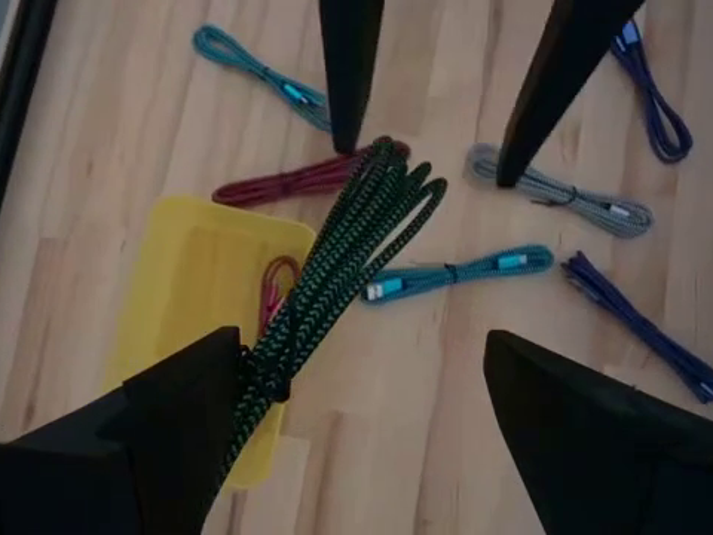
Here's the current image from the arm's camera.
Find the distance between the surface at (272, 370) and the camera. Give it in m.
0.108 m

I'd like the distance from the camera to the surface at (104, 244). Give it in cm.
38.9 cm

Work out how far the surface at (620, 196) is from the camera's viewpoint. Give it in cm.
44.0 cm

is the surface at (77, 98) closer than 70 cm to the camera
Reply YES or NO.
YES

